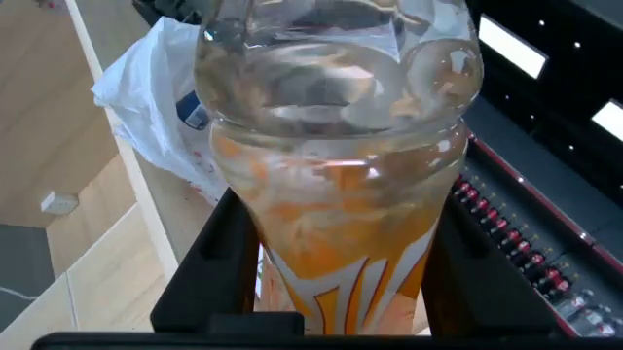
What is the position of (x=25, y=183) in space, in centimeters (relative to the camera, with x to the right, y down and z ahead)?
(-97.2, 2.5, 107.9)

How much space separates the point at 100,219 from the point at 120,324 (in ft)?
3.285

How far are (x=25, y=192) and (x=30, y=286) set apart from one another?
1.048 feet

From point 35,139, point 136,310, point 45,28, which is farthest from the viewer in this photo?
point 35,139

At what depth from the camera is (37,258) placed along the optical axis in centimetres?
114.7

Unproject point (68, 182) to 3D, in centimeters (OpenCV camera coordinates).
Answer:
(-89.2, 2.4, 116.5)

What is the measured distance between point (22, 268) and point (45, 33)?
31.45 inches

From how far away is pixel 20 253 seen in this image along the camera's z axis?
3.679 ft

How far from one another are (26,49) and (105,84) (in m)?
0.757

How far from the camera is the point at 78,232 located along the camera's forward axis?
1.160 metres

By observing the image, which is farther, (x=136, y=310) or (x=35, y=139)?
(x=35, y=139)

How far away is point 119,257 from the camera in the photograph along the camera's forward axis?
1.072ft

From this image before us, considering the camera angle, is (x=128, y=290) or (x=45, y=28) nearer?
(x=128, y=290)

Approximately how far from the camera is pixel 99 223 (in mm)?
1124

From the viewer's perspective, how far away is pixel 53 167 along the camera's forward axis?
1.093 m

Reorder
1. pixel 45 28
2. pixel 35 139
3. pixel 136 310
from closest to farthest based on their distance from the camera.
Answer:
1. pixel 136 310
2. pixel 45 28
3. pixel 35 139

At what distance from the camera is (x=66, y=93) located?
3.119 ft

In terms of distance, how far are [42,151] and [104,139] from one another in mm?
178

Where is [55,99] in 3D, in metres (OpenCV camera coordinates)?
(-0.762, -0.229, 0.945)

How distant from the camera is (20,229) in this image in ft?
3.866

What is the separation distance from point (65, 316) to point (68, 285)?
0.033 metres

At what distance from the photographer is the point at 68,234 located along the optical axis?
46.41 inches
